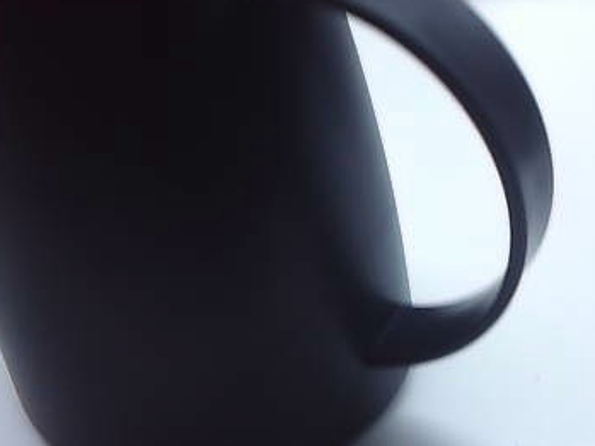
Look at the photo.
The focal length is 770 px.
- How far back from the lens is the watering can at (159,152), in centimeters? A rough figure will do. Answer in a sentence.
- I'd estimate 18 cm.
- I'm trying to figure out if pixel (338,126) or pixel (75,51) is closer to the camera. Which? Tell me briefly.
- Looks like pixel (75,51).
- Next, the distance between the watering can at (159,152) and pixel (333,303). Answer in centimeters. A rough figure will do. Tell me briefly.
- Around 7 cm.
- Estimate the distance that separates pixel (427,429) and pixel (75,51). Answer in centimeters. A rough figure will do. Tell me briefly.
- Best guess: 16 cm.
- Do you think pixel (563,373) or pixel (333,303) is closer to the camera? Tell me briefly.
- Going with pixel (333,303).
